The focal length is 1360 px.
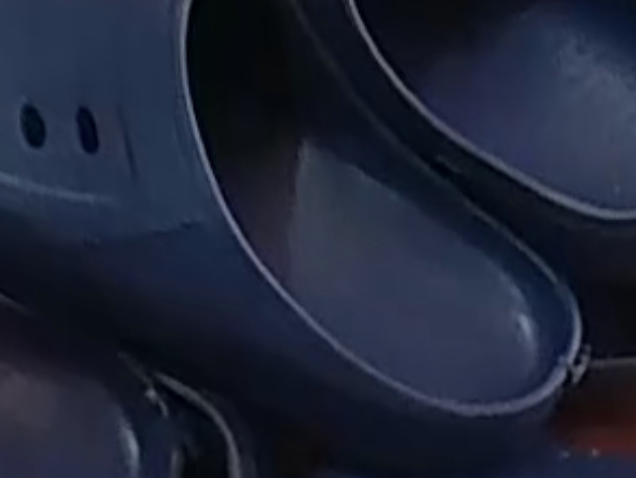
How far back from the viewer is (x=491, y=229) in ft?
1.56

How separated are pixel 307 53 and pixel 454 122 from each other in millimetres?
56

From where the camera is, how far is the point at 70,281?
45.5 cm

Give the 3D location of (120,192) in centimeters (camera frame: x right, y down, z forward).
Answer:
(-6.2, -1.5, 43.9)

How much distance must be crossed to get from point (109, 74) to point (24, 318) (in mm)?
89

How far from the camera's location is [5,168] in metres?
0.45

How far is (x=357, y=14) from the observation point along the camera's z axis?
452 mm

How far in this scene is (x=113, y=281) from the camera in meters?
0.45

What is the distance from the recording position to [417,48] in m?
0.46

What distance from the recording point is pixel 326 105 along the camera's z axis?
0.48 m

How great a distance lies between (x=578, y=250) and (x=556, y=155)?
33 mm

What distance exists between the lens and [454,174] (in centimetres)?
46.5

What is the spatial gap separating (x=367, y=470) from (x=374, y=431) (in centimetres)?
2.9

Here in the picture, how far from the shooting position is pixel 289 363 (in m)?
0.44

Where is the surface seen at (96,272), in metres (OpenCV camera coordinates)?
(-0.072, 0.011, 0.450)

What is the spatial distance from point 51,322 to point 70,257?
1.19 inches

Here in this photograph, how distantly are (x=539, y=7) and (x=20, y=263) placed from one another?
199 millimetres

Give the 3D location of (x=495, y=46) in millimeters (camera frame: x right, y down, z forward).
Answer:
(63, -67, 479)
